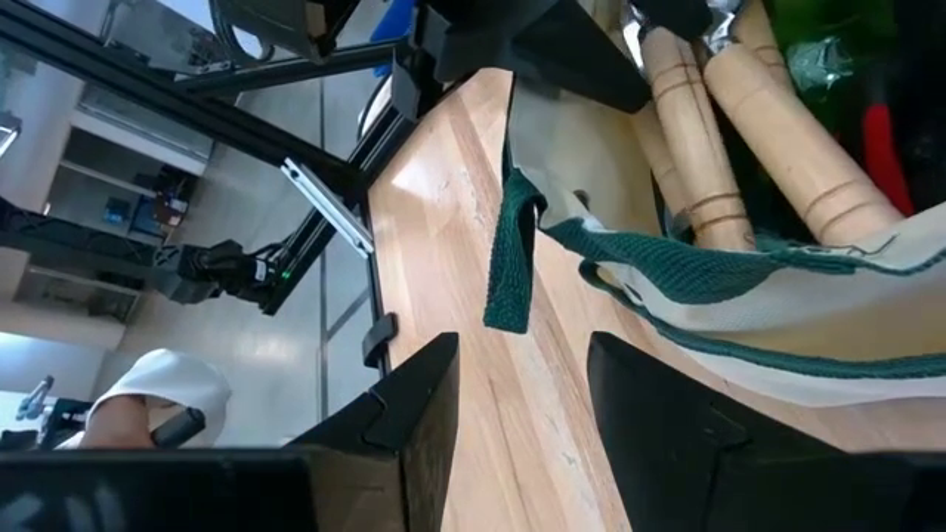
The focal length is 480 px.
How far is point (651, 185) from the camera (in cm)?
18.9
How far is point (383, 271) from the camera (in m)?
0.522
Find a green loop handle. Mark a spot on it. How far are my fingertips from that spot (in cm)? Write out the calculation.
Where the fingertips would meet: pixel (521, 352), depth ~ 10.9 cm
Green loop handle: pixel (515, 253), depth ~ 14.6 cm
Forward = object depth - fingertip depth = 14.6 - 10.9 = 3.7 cm
Right of the fingertips ~ 0.2 cm
Down from the fingertips ~ -2.4 cm
Straight-line distance = sqrt(forward**2 + right**2 + down**2) = sqrt(3.7**2 + 0.2**2 + (-2.4)**2) = 4.4 cm
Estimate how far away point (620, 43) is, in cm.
18.5
